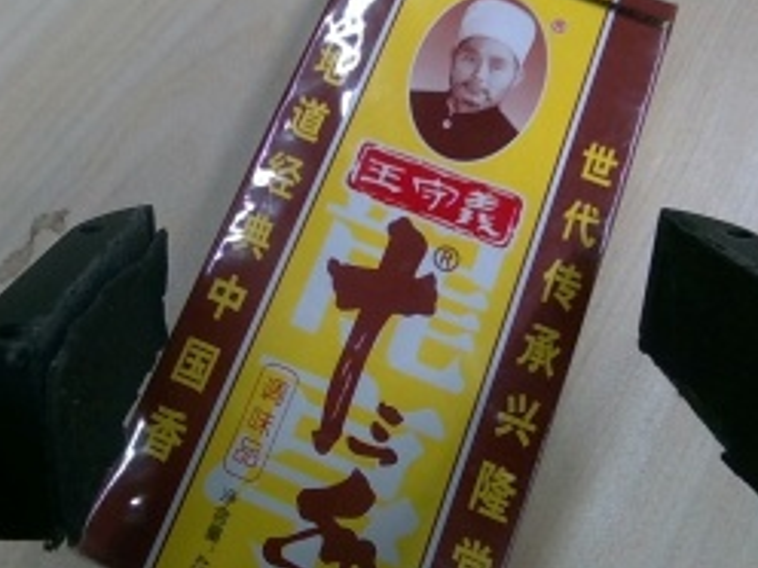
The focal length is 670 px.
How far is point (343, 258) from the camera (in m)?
0.11
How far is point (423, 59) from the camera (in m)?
0.12
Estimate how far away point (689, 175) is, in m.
0.14
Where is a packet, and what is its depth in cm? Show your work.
Pixel: (337, 422)
Edge pixels: (224, 225), (573, 347)
Apparent size = √((573 − 224)² + (347 − 225)²) = 370 px
Actual size ≈ 6.0 cm
Depth = focal length × actual size / apparent size = 670 × 6.0 / 370 = 10.9 cm
